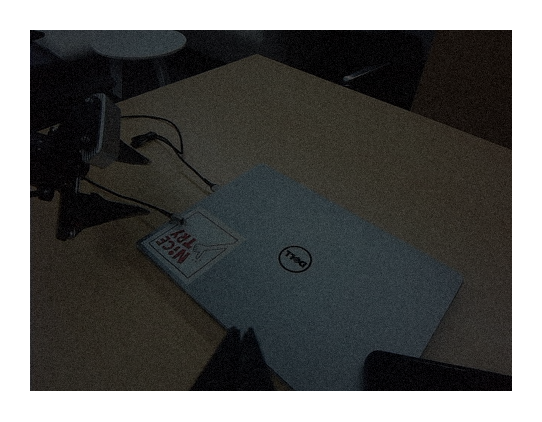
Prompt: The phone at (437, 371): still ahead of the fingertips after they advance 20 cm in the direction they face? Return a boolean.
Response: false

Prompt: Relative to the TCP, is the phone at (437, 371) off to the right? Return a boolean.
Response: true

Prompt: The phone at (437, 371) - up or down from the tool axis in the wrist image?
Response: down

